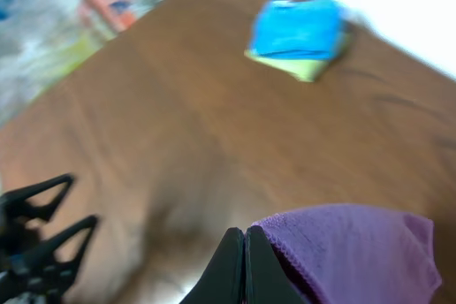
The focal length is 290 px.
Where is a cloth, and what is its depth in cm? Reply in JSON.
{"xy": [300, 26], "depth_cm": 51.5}
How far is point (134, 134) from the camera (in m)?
0.60
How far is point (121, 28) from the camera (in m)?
1.00
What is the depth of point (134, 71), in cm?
68.2
